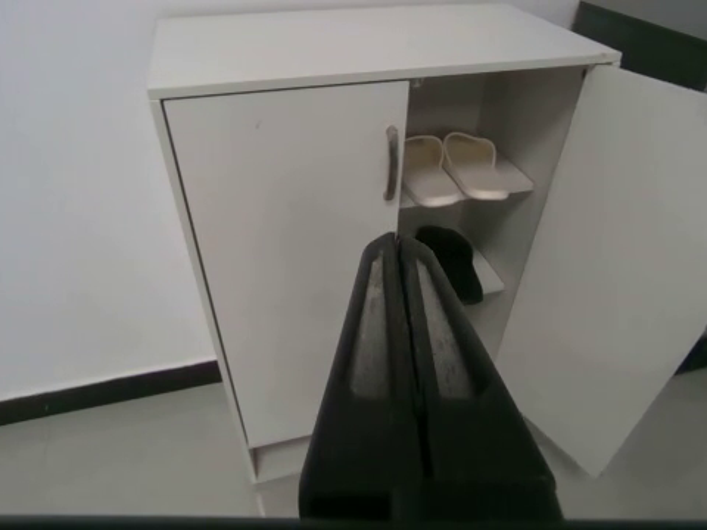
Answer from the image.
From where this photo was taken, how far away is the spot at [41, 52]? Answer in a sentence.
The camera is separated from the spot at [41, 52] by 64.9 centimeters.
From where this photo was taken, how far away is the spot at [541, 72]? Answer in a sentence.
The camera is separated from the spot at [541, 72] by 68.4 centimeters.
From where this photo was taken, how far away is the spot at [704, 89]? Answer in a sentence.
The camera is separated from the spot at [704, 89] by 62.0 centimeters.
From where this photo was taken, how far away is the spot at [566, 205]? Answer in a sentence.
The camera is separated from the spot at [566, 205] by 70.0 centimeters.
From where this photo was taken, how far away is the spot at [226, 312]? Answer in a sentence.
The camera is separated from the spot at [226, 312] by 62.8 centimeters.
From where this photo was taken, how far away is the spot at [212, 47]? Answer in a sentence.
The camera is separated from the spot at [212, 47] by 54.0 centimeters.
